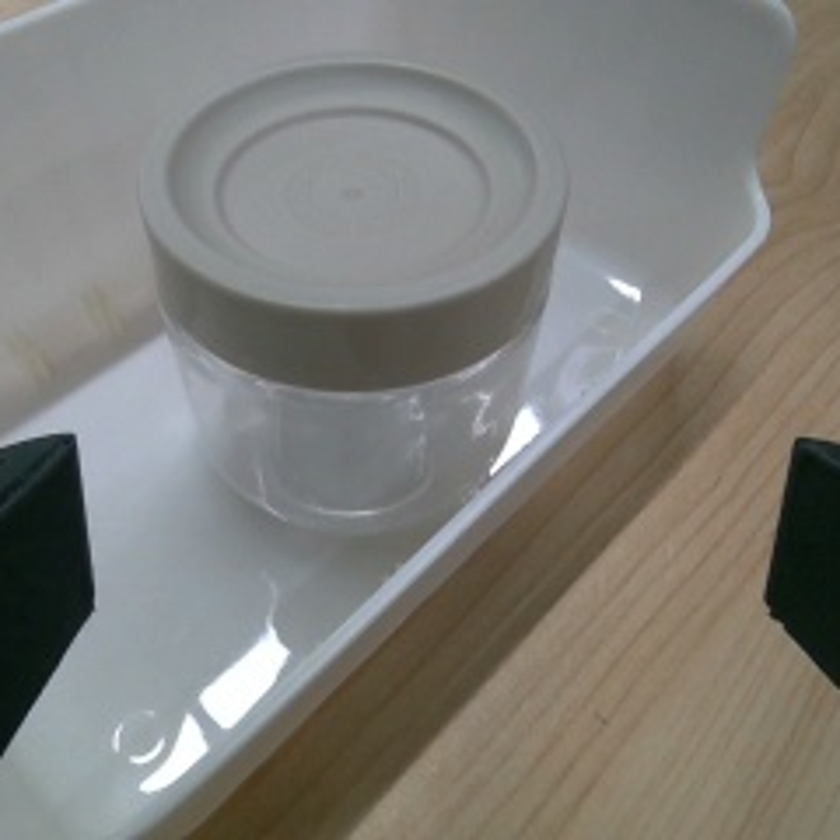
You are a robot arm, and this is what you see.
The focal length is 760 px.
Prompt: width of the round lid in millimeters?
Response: 69

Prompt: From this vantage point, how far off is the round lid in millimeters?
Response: 143

